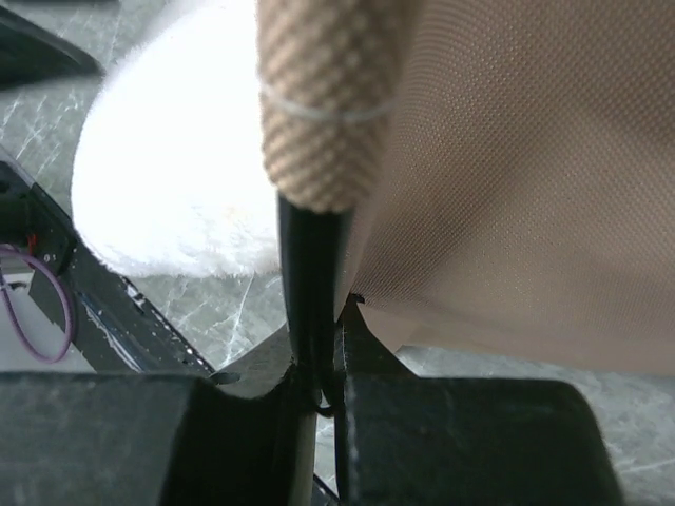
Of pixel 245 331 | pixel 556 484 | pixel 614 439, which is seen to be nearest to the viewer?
pixel 556 484

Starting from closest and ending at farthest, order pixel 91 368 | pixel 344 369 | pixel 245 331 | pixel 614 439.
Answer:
pixel 344 369
pixel 614 439
pixel 245 331
pixel 91 368

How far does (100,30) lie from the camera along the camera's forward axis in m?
0.459

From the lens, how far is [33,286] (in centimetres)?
52.6

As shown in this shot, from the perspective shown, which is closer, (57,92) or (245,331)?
(245,331)

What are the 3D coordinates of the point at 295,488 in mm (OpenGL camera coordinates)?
(-9, -43, -75)

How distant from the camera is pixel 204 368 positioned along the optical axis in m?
0.402

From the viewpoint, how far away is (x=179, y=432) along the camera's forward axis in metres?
0.031

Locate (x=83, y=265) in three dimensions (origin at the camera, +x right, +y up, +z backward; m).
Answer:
(-0.307, -0.017, -0.482)

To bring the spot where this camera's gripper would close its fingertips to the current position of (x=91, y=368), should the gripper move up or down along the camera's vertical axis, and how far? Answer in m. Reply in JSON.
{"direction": "down", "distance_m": 0.118}

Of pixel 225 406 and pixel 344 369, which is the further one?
pixel 344 369

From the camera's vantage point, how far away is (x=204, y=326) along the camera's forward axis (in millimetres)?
400

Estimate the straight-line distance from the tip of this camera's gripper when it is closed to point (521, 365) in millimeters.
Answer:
183

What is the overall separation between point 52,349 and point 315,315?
0.582 m

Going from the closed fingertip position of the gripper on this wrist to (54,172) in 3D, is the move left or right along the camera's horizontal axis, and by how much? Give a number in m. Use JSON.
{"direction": "left", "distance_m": 0.355}

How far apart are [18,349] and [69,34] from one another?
16.10 inches

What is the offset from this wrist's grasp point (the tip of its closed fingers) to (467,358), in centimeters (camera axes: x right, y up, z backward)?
(9.1, -5.7, -14.0)

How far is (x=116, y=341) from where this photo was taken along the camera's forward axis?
453 millimetres

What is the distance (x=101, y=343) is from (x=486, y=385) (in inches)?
20.75

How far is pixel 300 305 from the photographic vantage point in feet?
0.229

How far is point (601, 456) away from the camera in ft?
0.099

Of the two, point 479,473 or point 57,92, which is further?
point 57,92

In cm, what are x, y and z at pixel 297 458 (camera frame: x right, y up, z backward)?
(-0.8, -3.5, -6.9)

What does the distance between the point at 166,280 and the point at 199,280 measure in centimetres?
4.9

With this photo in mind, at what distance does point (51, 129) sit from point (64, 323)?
240 millimetres

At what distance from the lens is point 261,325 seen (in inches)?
14.53
